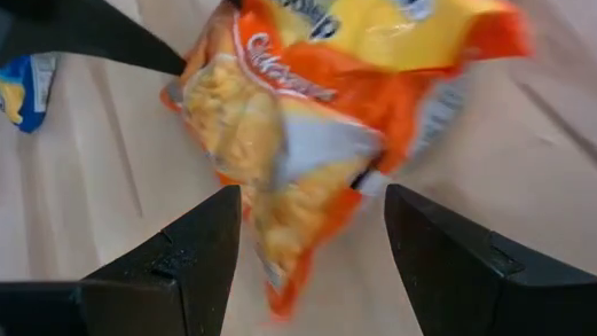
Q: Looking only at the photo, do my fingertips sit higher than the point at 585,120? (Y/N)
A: N.
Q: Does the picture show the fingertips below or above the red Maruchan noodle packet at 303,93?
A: Below.
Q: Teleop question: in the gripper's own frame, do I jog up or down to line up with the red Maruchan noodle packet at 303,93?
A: Up.
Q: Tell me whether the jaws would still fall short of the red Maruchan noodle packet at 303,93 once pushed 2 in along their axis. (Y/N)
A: N.
